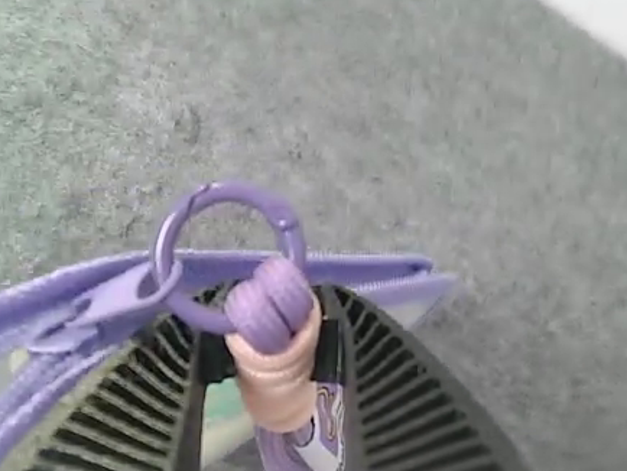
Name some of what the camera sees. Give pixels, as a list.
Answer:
- cord charm (269, 330)
- purple ring (227, 257)
- zip (35, 315)

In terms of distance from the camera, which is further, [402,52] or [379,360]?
[402,52]

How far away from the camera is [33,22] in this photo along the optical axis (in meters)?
0.404

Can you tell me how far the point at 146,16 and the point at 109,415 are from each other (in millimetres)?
371

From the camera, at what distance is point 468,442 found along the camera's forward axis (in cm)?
8.9

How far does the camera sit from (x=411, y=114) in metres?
0.414

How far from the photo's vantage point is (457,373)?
13.76 inches

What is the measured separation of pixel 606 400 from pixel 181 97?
0.293 meters

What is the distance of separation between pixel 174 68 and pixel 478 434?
35.7 cm

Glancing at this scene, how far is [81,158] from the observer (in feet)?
1.208

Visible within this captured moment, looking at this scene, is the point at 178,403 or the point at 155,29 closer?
the point at 178,403

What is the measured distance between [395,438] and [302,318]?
0.106 ft

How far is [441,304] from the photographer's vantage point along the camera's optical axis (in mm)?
365

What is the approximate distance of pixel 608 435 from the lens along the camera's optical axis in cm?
34.9

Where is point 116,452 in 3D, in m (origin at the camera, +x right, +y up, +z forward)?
(-0.026, -0.029, 0.089)

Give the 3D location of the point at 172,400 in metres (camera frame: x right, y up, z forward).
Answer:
(-0.022, -0.025, 0.103)

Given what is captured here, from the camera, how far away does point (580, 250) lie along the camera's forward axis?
15.37 inches

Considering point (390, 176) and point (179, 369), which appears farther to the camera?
point (390, 176)
